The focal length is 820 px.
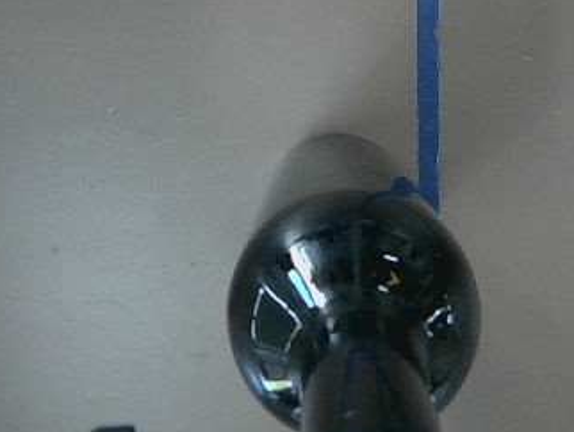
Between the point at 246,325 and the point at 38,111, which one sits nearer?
the point at 246,325

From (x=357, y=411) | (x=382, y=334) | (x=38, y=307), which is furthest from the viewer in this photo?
(x=38, y=307)

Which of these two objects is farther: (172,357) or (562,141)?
(172,357)

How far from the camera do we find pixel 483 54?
36.4 cm

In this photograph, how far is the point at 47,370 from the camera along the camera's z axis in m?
0.408

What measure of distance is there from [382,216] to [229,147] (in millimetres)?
167

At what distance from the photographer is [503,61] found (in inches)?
14.36

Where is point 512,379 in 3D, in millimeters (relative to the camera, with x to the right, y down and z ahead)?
(108, 78, 399)

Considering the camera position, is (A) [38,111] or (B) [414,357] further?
(A) [38,111]

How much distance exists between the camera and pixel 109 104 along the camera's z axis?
0.378 metres

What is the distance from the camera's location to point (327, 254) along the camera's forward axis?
0.217 meters

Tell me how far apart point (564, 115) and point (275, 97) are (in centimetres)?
13.3

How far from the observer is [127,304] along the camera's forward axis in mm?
399

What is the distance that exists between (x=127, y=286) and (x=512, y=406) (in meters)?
0.192

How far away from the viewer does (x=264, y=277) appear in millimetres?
221

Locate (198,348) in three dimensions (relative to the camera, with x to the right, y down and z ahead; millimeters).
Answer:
(-42, 62, 402)

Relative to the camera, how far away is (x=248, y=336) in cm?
22.2

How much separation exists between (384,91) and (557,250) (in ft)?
0.362

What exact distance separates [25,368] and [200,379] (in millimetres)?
83

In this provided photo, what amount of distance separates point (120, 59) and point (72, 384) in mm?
157

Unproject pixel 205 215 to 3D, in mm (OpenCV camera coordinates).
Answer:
(-38, -1, 387)

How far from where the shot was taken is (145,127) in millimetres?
379

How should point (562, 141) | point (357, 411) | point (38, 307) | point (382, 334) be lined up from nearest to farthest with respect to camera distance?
point (357, 411)
point (382, 334)
point (562, 141)
point (38, 307)
